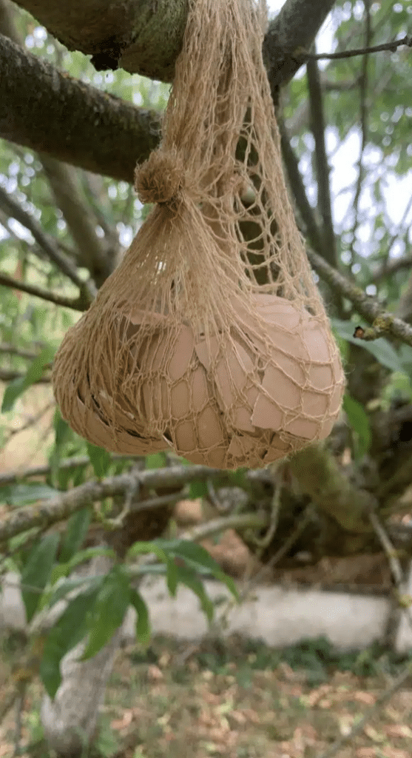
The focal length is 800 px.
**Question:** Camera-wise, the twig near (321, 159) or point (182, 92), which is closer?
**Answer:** Point (182, 92) is closer.

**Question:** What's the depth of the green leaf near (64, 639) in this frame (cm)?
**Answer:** It's roughly 53.1 cm from the lens.

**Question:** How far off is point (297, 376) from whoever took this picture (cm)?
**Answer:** About 34.4 cm.

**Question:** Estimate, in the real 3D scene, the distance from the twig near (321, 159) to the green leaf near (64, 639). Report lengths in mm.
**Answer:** My estimate is 375 mm.

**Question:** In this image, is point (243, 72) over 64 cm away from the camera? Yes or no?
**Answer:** No

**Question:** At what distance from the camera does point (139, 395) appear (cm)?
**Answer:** It's 34.6 cm away.

